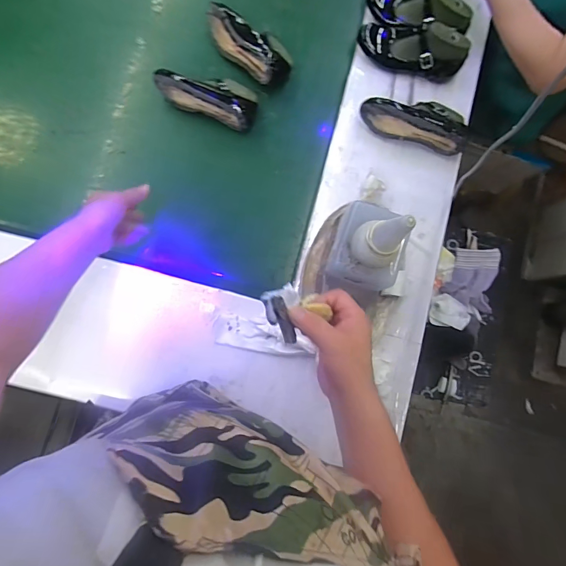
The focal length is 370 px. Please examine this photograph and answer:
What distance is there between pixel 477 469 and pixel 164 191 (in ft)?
4.845

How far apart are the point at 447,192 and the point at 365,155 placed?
0.173 meters

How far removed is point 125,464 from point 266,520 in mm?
94

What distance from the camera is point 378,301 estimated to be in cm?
65.7

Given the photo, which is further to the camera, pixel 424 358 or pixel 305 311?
pixel 424 358

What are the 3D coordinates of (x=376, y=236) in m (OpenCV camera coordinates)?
(0.127, -0.064, 0.503)

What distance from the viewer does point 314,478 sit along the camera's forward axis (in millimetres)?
332

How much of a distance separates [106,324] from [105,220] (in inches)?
8.62

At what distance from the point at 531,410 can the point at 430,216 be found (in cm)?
109.6

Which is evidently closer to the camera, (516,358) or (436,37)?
(436,37)

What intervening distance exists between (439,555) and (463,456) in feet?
4.062

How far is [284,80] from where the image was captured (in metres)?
0.762

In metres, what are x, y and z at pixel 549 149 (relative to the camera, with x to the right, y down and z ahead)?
(0.720, -0.360, 0.995)

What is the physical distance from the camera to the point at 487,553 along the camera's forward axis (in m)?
1.423

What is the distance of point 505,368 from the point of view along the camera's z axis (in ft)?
4.856

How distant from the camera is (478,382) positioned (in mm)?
771

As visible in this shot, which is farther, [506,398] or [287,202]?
[506,398]

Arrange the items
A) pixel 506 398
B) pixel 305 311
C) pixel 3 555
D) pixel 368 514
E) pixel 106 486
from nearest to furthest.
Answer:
pixel 3 555 → pixel 106 486 → pixel 368 514 → pixel 305 311 → pixel 506 398

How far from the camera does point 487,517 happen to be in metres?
1.415

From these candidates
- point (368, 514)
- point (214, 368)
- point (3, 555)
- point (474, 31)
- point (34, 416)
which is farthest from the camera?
point (34, 416)

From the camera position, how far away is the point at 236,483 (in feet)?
0.847

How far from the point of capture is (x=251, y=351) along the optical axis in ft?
2.128

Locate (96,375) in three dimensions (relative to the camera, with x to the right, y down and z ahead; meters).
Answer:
(-0.322, 0.159, 0.634)
